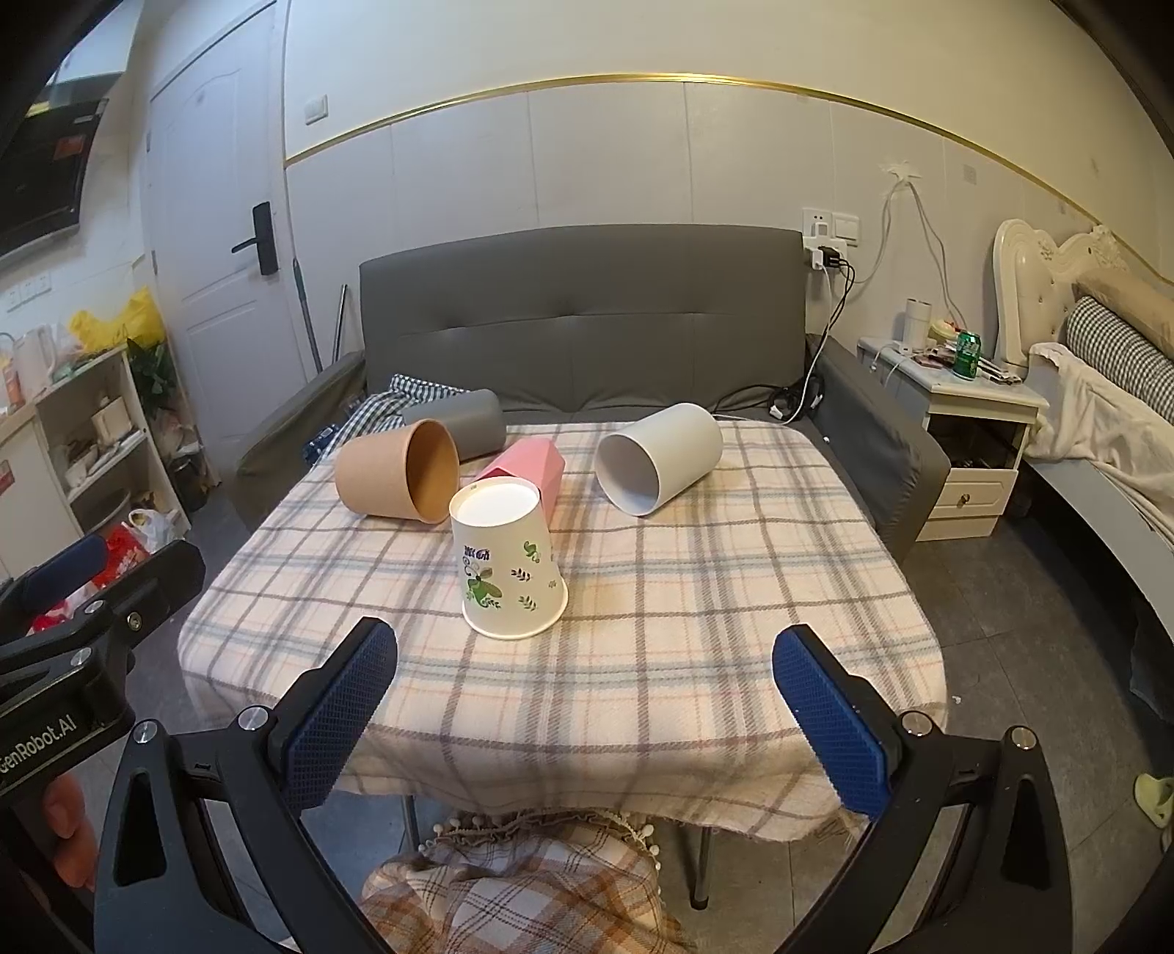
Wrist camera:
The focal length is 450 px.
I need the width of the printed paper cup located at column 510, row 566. The real width of the printed paper cup located at column 510, row 566 is roughly 5.5 centimetres.
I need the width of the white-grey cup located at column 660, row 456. The real width of the white-grey cup located at column 660, row 456 is roughly 6.7 centimetres.
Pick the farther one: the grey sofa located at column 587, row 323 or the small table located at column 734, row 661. Depth comparison of the grey sofa located at column 587, row 323 and the small table located at column 734, row 661: the farther is the grey sofa.
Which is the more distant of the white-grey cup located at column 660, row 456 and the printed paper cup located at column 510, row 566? Between the white-grey cup located at column 660, row 456 and the printed paper cup located at column 510, row 566, the greater distance from the camera belongs to the white-grey cup.
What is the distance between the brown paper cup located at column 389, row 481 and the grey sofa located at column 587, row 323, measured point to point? From the brown paper cup located at column 389, row 481 to the grey sofa located at column 587, row 323 it is 79.2 centimetres.
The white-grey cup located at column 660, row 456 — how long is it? The real-world length of the white-grey cup located at column 660, row 456 comes to approximately 11.5 centimetres.
